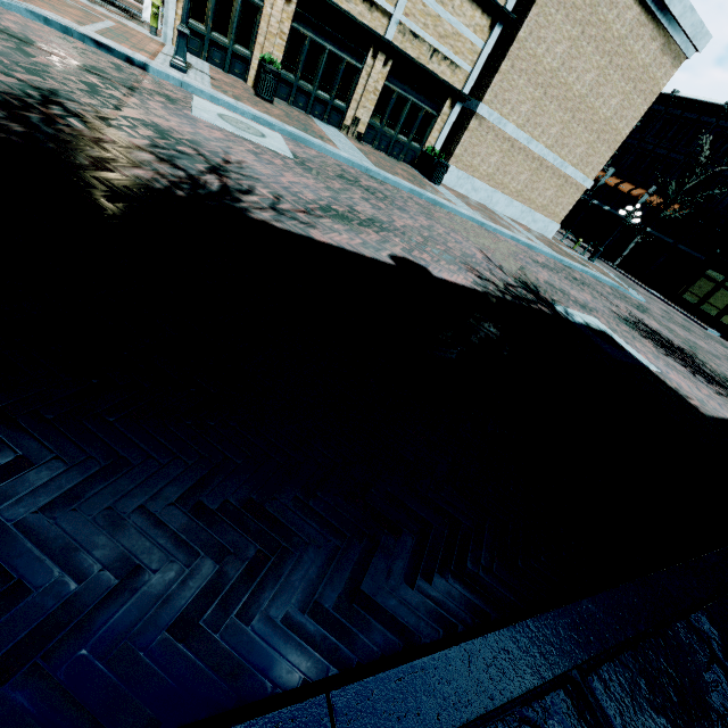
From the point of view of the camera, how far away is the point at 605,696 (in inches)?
67.6

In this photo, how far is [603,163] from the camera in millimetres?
20250

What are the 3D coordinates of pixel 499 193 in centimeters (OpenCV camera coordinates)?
(728, -910, 1948)

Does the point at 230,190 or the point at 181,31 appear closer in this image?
the point at 230,190

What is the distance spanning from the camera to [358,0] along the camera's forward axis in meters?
12.7

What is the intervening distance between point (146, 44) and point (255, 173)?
8144 millimetres

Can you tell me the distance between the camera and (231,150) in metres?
6.36

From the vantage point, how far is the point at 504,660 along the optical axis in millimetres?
1622

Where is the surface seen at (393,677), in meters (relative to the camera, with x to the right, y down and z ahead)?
(0.11, 1.19, 1.39)

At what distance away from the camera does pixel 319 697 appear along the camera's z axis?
1.25 meters

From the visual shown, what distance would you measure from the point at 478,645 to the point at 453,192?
18.3 meters

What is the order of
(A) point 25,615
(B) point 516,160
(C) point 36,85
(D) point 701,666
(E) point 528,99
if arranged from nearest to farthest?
1. (A) point 25,615
2. (D) point 701,666
3. (C) point 36,85
4. (E) point 528,99
5. (B) point 516,160

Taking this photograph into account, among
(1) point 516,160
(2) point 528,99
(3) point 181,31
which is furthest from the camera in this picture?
(1) point 516,160

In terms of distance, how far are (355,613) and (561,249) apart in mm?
22387

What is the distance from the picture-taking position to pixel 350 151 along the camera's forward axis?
1185 centimetres

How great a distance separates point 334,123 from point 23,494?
17323mm

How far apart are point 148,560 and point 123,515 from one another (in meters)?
0.22

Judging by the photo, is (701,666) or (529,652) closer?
(529,652)

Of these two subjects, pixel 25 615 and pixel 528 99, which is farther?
pixel 528 99

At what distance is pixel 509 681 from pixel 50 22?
39.2ft

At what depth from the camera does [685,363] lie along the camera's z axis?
10.6 m

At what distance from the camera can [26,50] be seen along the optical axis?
552cm

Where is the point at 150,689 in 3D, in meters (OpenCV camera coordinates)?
(-0.70, 1.07, 1.20)
